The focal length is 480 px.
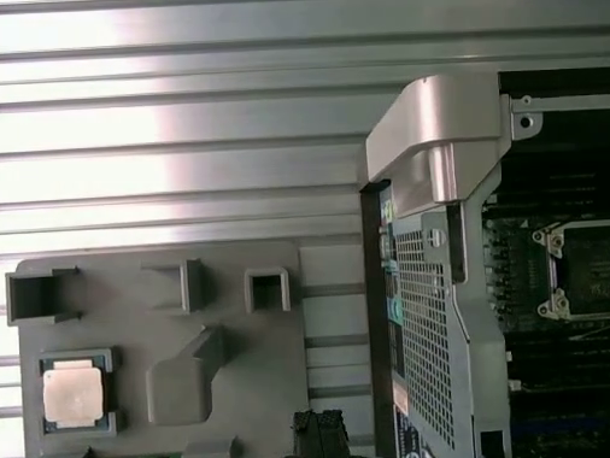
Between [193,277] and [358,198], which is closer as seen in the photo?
[193,277]

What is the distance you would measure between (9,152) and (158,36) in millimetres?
150

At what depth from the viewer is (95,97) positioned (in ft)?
1.231

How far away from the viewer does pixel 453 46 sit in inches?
15.53

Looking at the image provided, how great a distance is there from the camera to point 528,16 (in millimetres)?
400

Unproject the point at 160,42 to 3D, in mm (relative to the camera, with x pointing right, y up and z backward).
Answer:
(-115, 149, -381)

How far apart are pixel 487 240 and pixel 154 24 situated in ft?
1.019

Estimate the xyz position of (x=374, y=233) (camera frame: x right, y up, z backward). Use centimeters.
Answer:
(5.1, -0.3, -36.0)

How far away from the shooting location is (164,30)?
1.252 feet

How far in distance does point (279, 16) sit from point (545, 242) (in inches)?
10.74

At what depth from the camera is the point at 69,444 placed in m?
0.349

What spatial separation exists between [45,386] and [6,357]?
0.051m

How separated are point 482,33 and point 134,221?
31.9cm

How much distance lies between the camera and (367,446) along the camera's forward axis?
369 millimetres

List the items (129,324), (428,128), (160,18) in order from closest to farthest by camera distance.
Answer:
(428,128)
(129,324)
(160,18)

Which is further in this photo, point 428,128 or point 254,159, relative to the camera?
point 254,159

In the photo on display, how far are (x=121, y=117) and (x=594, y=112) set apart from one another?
0.319 metres

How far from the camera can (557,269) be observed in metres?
0.363

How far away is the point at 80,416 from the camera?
0.338 metres

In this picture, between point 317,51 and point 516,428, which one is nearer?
point 516,428

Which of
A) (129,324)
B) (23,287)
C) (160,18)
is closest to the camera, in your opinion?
(23,287)

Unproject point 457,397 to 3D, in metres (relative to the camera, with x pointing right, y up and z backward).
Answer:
(0.071, -0.079, -0.223)

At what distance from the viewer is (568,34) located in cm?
40.1
